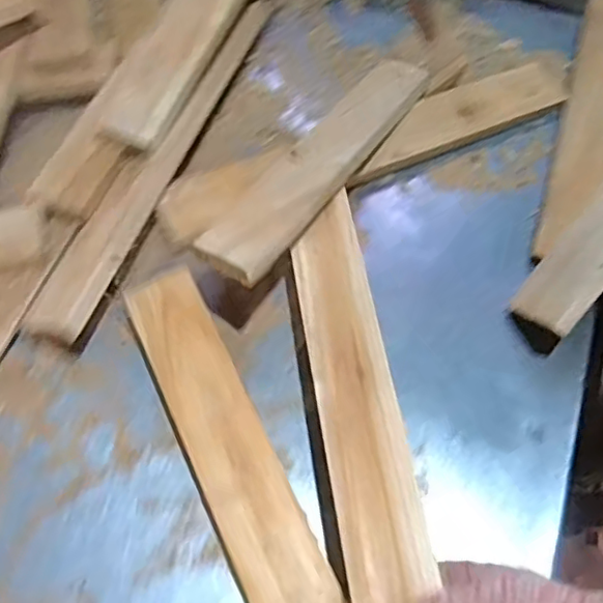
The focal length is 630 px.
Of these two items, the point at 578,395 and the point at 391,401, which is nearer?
the point at 391,401

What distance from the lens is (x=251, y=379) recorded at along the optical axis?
1.996 ft

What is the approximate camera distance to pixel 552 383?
0.611 meters

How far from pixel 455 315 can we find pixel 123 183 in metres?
0.371

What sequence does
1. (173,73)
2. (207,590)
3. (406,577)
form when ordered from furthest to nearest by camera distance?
1. (173,73)
2. (207,590)
3. (406,577)

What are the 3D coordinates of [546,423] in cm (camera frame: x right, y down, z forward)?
(23.0, 11.4, 59.3)

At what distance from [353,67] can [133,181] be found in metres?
0.366

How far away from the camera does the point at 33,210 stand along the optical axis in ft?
2.141

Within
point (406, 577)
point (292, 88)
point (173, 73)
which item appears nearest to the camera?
point (406, 577)

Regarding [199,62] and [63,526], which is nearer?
[63,526]

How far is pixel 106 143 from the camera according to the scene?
680 millimetres

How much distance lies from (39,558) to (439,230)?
1.646 feet

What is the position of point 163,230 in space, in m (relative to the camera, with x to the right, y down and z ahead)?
(-0.145, -0.075, 0.664)

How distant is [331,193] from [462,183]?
198mm

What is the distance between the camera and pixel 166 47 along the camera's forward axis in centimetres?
72.3

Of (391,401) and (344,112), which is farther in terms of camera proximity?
(344,112)

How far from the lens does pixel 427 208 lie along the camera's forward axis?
2.358 feet

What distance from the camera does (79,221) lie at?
65.8 centimetres

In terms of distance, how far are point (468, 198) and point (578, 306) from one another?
0.211 metres

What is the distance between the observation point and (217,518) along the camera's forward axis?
52.1 centimetres

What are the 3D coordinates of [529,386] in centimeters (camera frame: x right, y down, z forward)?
(22.0, 8.2, 60.9)

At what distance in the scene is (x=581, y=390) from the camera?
0.609 metres

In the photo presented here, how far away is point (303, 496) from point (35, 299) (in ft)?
1.046
